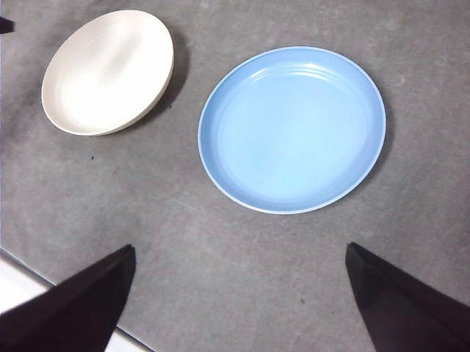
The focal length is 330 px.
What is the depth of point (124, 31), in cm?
48.8
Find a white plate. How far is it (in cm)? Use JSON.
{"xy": [106, 70], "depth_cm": 48.0}
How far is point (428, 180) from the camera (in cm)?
32.6
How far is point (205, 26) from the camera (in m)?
0.472
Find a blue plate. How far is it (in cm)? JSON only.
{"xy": [294, 128], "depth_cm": 37.7}
